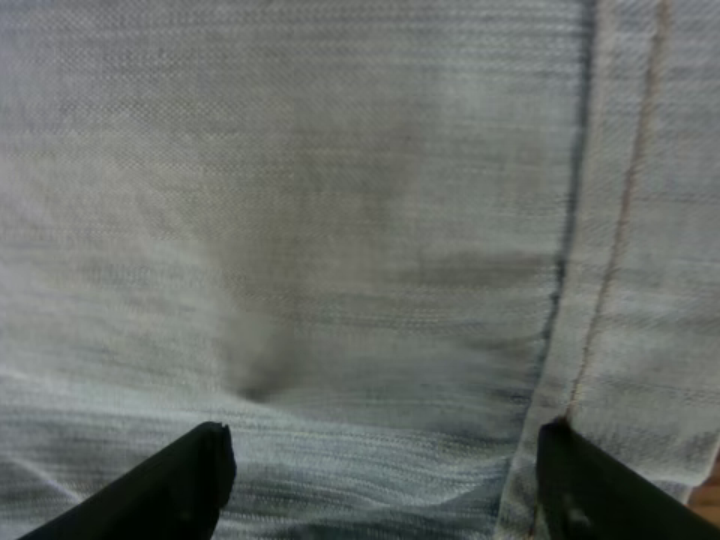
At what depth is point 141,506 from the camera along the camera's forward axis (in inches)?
2.52

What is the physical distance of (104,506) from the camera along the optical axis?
62 millimetres

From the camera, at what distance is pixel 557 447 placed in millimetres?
84

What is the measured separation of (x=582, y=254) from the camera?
0.08 metres
